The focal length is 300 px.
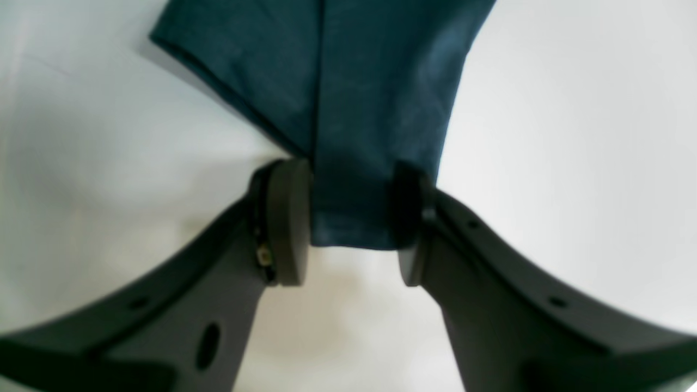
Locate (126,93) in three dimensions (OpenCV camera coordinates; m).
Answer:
(-0.093, -0.043, 0.124)

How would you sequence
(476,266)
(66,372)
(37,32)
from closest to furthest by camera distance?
1. (66,372)
2. (476,266)
3. (37,32)

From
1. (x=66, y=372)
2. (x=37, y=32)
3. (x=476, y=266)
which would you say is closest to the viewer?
(x=66, y=372)

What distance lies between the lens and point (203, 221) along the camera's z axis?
129 millimetres

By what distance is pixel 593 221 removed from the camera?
6.40 inches

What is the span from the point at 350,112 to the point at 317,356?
0.111 meters

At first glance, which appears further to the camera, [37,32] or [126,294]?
[37,32]

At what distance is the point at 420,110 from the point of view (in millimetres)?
135

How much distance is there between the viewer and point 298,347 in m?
0.133

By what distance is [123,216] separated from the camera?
123 mm

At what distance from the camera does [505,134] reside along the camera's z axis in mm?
155

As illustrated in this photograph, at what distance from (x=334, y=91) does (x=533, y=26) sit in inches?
4.73

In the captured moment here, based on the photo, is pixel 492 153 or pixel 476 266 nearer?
pixel 476 266

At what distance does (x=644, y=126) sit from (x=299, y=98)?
19.9 centimetres

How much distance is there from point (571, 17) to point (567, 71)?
3.1 centimetres

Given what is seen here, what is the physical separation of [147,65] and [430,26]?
125 millimetres

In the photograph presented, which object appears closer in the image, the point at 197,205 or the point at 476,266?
the point at 476,266

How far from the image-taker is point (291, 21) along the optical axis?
13.2 centimetres

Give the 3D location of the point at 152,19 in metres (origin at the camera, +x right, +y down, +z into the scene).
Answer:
(-0.083, -0.075, 0.125)

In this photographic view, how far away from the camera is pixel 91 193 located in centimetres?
12.1

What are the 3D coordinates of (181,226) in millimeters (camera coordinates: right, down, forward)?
(-71, 13, 127)

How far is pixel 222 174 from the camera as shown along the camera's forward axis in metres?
0.131

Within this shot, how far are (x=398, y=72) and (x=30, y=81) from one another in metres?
0.151
